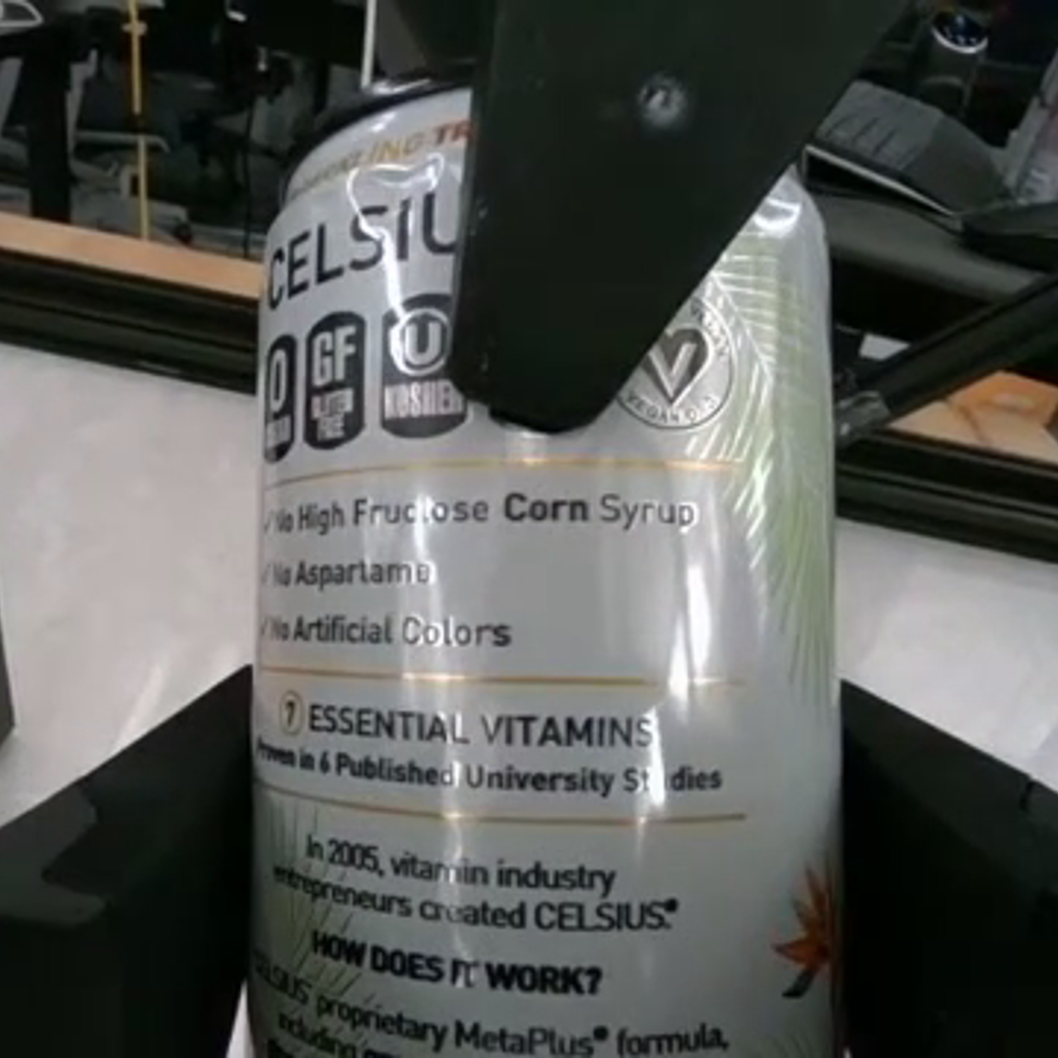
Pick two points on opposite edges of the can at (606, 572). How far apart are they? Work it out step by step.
Real size ≈ 4.8 cm
Edge pixels: (264, 569), (831, 575)
Size in the image = √((831 − 264)² + (575 − 569)²) = 567 px
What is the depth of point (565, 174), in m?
0.07
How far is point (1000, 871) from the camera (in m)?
0.06
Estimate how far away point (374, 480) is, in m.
0.07
